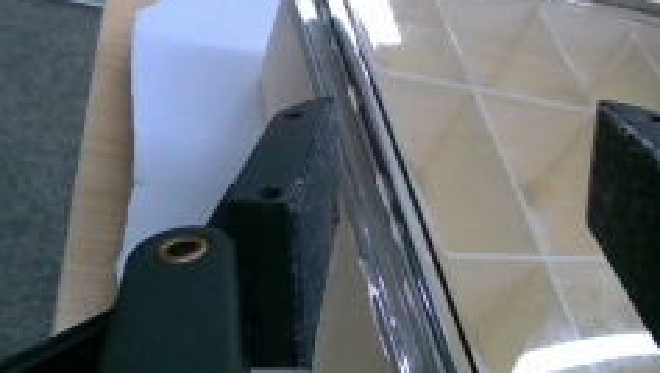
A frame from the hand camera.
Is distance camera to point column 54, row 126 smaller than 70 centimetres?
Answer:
No.
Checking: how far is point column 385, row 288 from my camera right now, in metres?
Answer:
I'd estimate 0.090 metres.
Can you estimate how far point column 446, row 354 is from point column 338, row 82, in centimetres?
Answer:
approx 6.5 centimetres
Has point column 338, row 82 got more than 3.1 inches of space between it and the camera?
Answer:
Yes.
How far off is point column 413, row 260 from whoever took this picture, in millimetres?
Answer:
Roughly 92 millimetres from the viewpoint.
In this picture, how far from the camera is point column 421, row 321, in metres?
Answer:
The depth is 0.086 metres.
